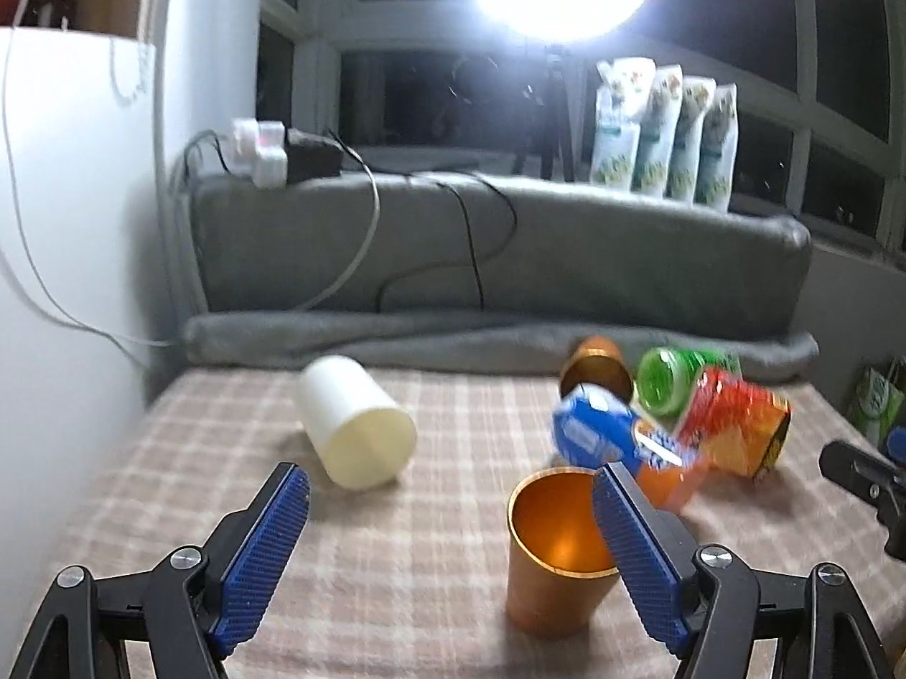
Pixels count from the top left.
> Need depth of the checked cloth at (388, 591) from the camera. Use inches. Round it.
9 inches
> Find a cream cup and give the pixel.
(356, 423)
